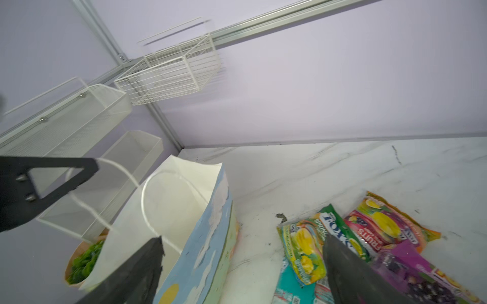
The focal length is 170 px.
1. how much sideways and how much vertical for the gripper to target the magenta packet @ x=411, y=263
27.7 cm to the right, 19.3 cm down
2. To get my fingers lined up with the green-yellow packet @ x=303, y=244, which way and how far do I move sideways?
13.5 cm to the right
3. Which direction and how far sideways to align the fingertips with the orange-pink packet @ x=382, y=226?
29.5 cm to the right
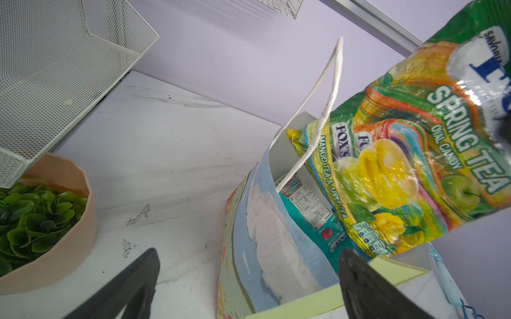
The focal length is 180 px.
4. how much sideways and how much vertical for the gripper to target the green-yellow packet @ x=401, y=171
11.1 cm to the right, 1.9 cm up
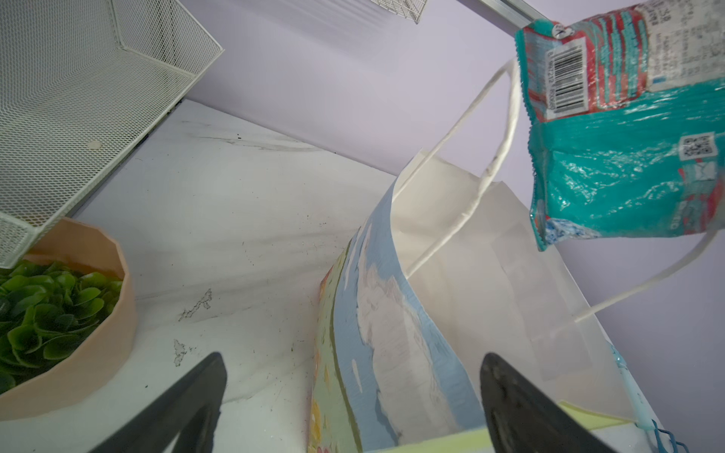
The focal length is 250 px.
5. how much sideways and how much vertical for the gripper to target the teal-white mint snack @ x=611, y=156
12.9 cm to the right, 5.8 cm up
